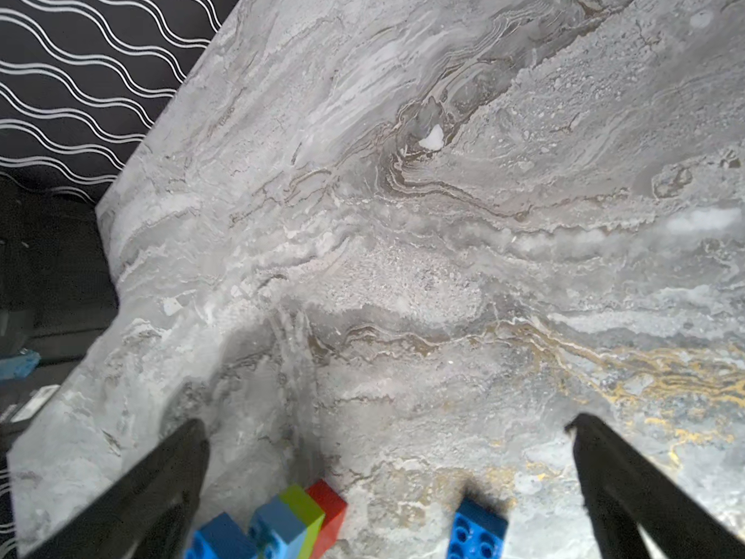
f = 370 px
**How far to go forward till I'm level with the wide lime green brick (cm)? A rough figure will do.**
10 cm.

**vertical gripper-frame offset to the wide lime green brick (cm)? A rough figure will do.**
Down by 20 cm.

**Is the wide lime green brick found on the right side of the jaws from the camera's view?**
No.

